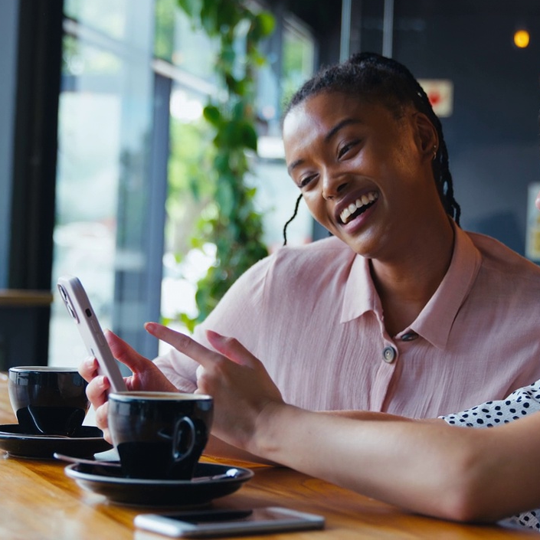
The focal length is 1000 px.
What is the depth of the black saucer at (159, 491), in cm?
97.5
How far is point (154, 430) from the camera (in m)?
0.986
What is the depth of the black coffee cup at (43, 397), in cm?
132.3
